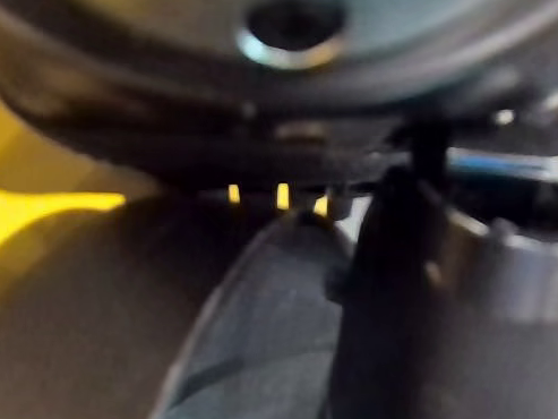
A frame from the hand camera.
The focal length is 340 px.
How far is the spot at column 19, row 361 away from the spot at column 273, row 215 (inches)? Close to 2.4 in.
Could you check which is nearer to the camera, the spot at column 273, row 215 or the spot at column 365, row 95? It looks like the spot at column 365, row 95 is nearer.
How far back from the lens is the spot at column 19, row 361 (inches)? It's roughly 2.4 in from the lens.
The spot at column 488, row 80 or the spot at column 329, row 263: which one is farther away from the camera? The spot at column 329, row 263, by depth.
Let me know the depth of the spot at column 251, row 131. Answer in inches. About 2.3 in from the camera.
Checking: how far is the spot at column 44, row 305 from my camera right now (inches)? Around 2.7 in.
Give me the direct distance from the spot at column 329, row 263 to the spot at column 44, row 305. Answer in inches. Estimated: 2.6 in.
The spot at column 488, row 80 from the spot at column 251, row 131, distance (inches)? roughly 1.4 in
